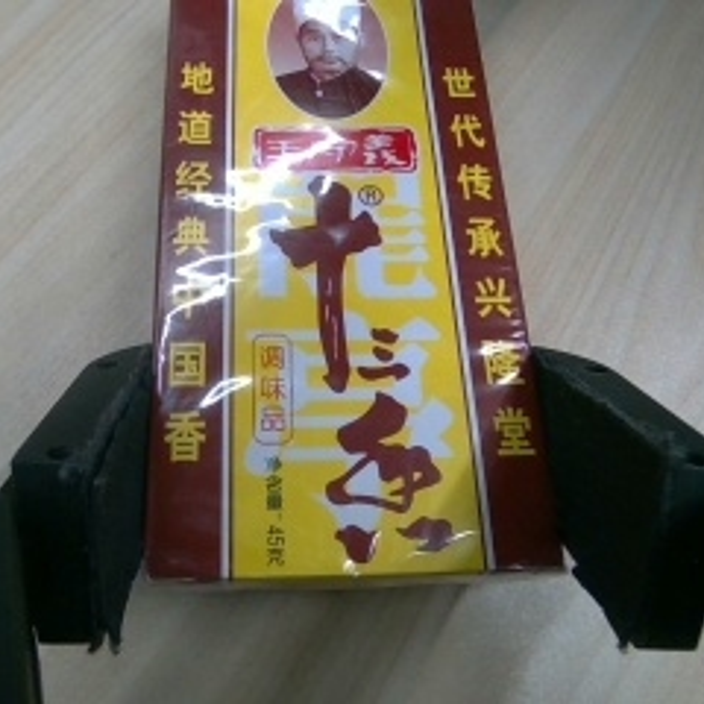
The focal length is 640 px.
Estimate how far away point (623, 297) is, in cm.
12.9
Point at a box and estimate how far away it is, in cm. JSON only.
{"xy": [350, 462], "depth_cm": 7.9}
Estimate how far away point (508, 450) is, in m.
0.081
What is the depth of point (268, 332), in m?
0.085
